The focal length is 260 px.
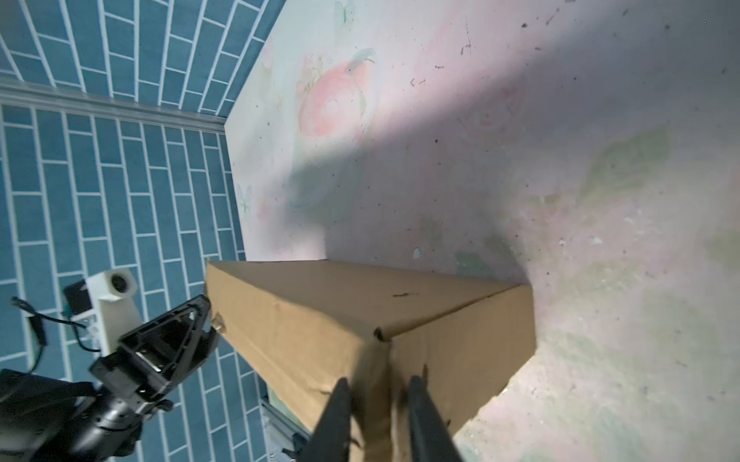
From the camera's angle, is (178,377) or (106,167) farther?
(106,167)

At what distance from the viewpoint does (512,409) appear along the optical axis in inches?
8.73

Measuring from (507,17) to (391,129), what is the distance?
0.424 ft

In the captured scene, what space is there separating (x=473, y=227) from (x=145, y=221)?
744 millimetres

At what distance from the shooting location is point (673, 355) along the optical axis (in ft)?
0.495

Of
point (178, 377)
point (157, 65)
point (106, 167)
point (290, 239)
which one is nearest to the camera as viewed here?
point (178, 377)

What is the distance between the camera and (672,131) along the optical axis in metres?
0.143

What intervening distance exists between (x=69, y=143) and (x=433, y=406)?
855 mm

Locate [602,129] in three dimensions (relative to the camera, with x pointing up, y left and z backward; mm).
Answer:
(67, -141, -163)

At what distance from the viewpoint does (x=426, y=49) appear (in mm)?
246

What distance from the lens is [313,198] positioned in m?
0.417

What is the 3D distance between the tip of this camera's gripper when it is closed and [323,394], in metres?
0.023

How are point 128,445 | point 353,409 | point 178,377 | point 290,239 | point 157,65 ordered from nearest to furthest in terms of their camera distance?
point 353,409 → point 178,377 → point 128,445 → point 290,239 → point 157,65

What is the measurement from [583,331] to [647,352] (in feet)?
0.103

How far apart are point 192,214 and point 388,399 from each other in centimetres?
78.0

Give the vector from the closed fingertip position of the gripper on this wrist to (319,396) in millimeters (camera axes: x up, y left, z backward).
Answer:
(-8, 22, -12)

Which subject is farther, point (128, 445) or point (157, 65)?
point (157, 65)

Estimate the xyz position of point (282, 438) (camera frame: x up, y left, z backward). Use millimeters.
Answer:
(-448, 230, -635)

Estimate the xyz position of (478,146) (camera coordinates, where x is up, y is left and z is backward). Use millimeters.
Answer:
(75, -86, -220)

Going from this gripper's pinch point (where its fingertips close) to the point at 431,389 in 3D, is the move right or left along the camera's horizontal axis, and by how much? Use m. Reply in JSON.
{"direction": "right", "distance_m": 0.023}

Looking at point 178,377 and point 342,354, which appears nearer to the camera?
point 342,354

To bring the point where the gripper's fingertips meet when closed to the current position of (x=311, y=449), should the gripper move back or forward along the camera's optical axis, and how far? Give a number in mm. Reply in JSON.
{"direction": "back", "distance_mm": 30}

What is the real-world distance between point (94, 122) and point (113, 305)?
1.838 ft

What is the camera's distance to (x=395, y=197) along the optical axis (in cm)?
29.2

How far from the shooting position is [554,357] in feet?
0.641

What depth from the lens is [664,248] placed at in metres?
0.149

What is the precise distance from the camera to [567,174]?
0.586ft
